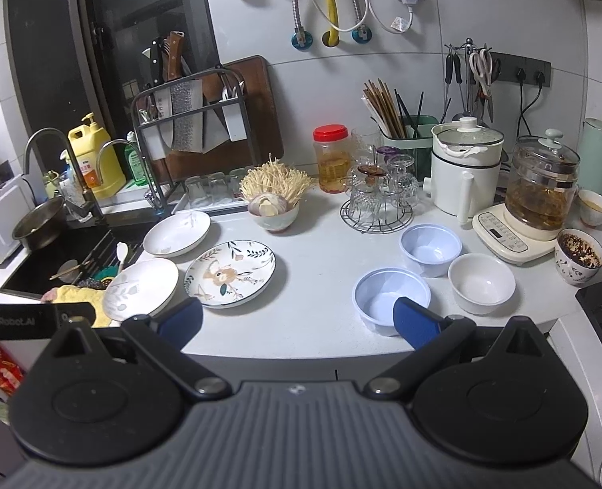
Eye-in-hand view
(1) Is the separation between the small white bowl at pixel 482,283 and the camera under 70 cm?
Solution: yes
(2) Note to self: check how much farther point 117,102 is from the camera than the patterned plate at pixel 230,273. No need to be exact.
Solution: 33 cm
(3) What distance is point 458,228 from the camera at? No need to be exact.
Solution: 58 cm
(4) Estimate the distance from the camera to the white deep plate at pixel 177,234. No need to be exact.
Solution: 72 cm
